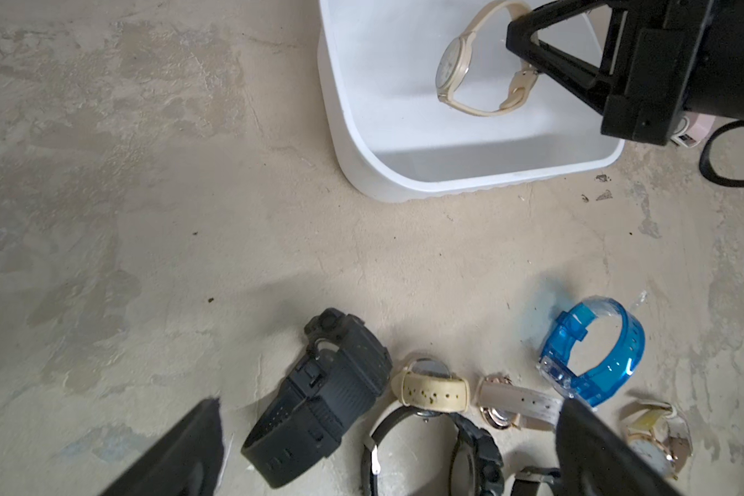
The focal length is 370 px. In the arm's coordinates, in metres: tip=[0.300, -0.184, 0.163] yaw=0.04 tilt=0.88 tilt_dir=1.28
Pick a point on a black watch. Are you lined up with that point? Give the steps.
Black watch: pixel (333, 385)
Where the gripper would land if lowered straight down: (326, 386)
Error right in the picture ≈ 0.004 m
Error up in the picture ≈ 0.000 m
Picture right, in the arm's axes = (cos(yaw), sin(yaw)) = (cos(0.04), sin(0.04)) = (0.999, 0.040)
Picture up, in the arm's axes = (-sin(yaw), cos(yaw)) = (-0.040, 0.999)
Move = error right × picture right + error up × picture up = 0.004 × (0.999, 0.040) + 0.000 × (-0.040, 0.999) = (0.004, 0.000) m
Goal = tip + move = (0.300, -0.184) + (0.004, 0.000) = (0.304, -0.184) m
Distance to move = √(0.004² + 0.000²) = 0.004 m
Lined up (within 0.02 m)? 0.004 < 0.02, so yes
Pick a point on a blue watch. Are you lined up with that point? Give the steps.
Blue watch: pixel (599, 383)
Where the gripper would land if lowered straight down: (326, 386)
Error right in the picture ≈ 0.185 m
Error up in the picture ≈ -0.006 m
Picture right, in the arm's axes = (cos(yaw), sin(yaw)) = (cos(0.04), sin(0.04)) = (0.999, 0.040)
Picture up, in the arm's axes = (-sin(yaw), cos(yaw)) = (-0.040, 0.999)
Move = error right × picture right + error up × picture up = 0.185 × (0.999, 0.040) + (-0.006) × (-0.040, 0.999) = (0.185, 0.001) m
Goal = tip + move = (0.300, -0.184) + (0.185, 0.001) = (0.485, -0.183) m
Distance to move = √(0.185² + 0.001²) = 0.185 m
Lined up (within 0.02 m)? 0.185 ≥ 0.02, so no
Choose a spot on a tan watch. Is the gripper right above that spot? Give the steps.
Tan watch: pixel (455, 60)
Where the gripper would land if lowered straight down: (326, 386)
Error right in the picture ≈ 0.062 m
Error up in the picture ≈ 0.163 m
Picture right, in the arm's axes = (cos(yaw), sin(yaw)) = (cos(0.04), sin(0.04)) = (0.999, 0.040)
Picture up, in the arm's axes = (-sin(yaw), cos(yaw)) = (-0.040, 0.999)
Move = error right × picture right + error up × picture up = 0.062 × (0.999, 0.040) + 0.163 × (-0.040, 0.999) = (0.055, 0.165) m
Goal = tip + move = (0.300, -0.184) + (0.055, 0.165) = (0.355, -0.019) m
Distance to move = √(0.055² + 0.165²) = 0.174 m
Lined up (within 0.02 m)? 0.174 ≥ 0.02, so no
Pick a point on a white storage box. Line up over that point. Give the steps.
White storage box: pixel (400, 0)
Where the gripper would land if lowered straight down: (326, 386)
Error right in the picture ≈ 0.049 m
Error up in the picture ≈ 0.251 m
Picture right, in the arm's axes = (cos(yaw), sin(yaw)) = (cos(0.04), sin(0.04)) = (0.999, 0.040)
Picture up, in the arm's axes = (-sin(yaw), cos(yaw)) = (-0.040, 0.999)
Move = error right × picture right + error up × picture up = 0.049 × (0.999, 0.040) + 0.251 × (-0.040, 0.999) = (0.039, 0.253) m
Goal = tip + move = (0.300, -0.184) + (0.039, 0.253) = (0.339, 0.069) m
Distance to move = √(0.039² + 0.253²) = 0.256 m
Lined up already (within 0.02 m)? 0.256 ≥ 0.02, so no
